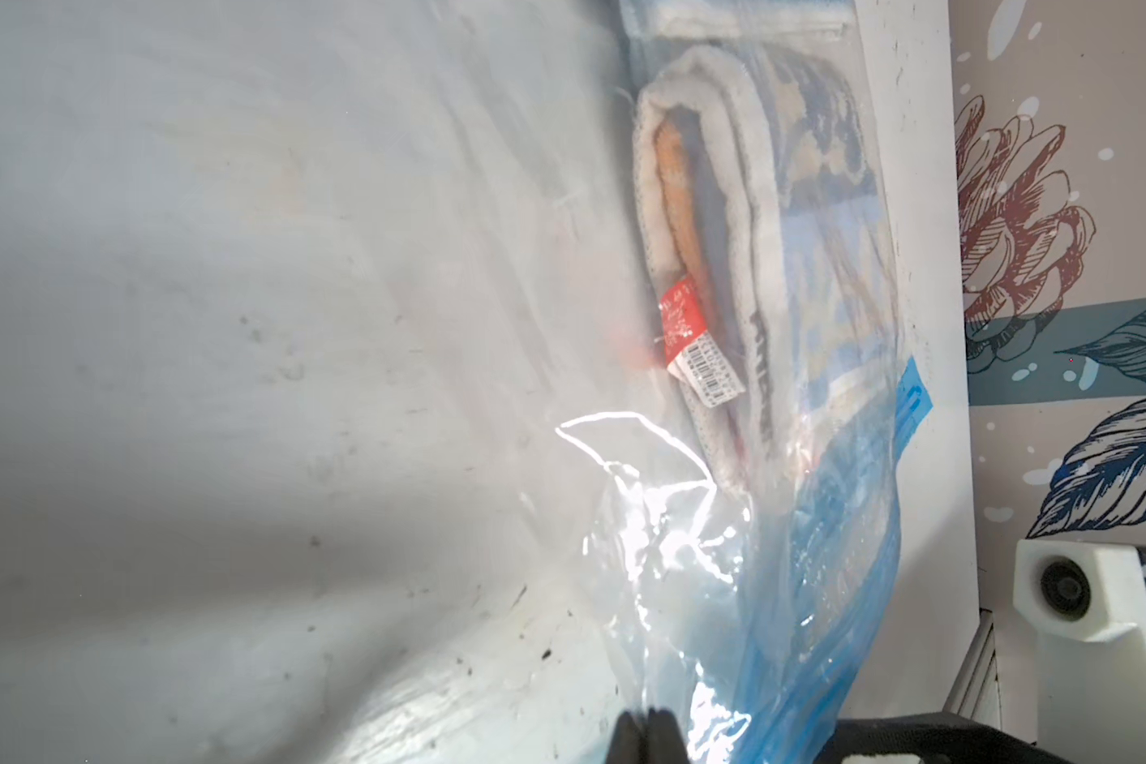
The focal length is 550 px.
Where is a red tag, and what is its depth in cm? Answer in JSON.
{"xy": [689, 328], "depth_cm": 16.3}
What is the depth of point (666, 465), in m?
0.160
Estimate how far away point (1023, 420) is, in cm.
57.4
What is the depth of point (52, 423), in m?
0.068
